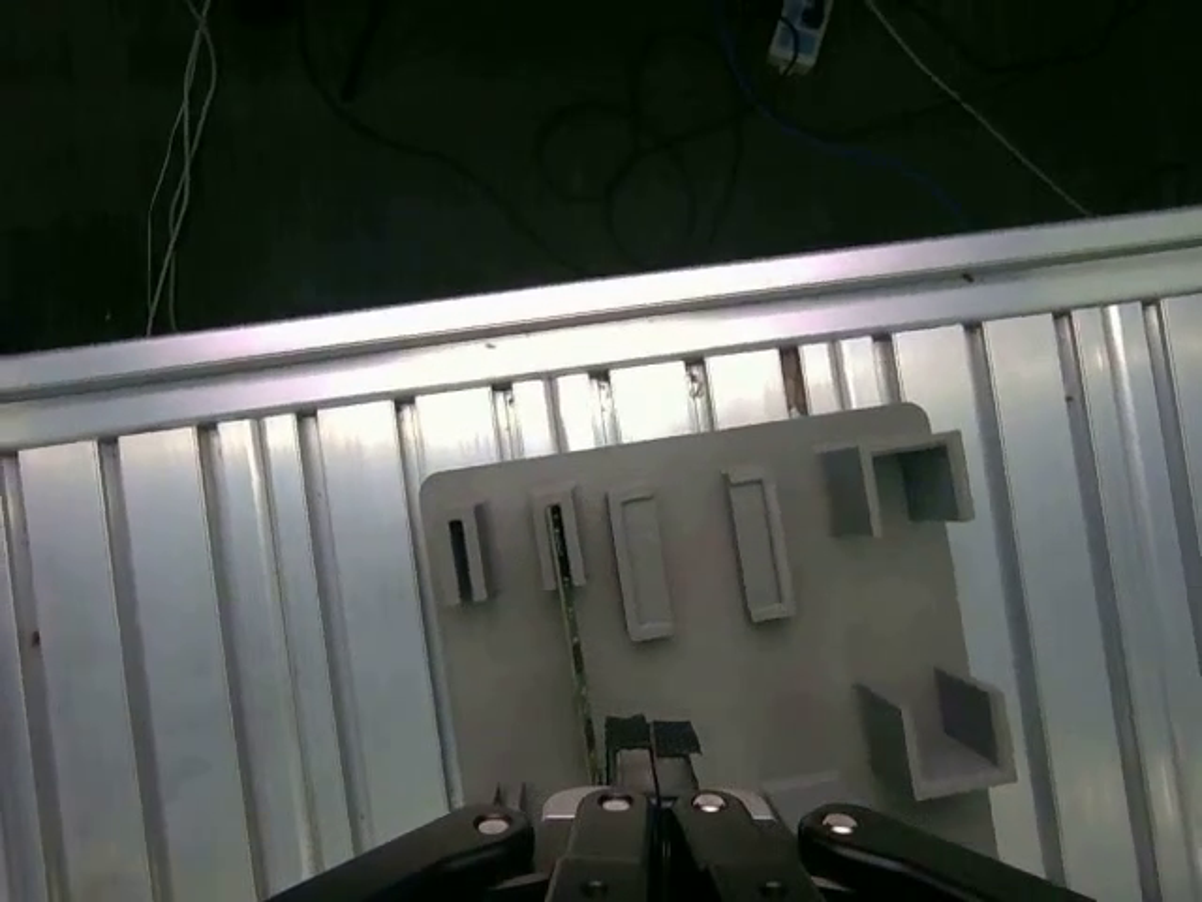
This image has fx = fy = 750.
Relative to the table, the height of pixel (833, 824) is 196 mm.
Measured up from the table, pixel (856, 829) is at 197 mm.
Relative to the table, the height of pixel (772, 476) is 18 mm.
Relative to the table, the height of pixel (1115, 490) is 0 mm.
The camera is 303 mm above the table.
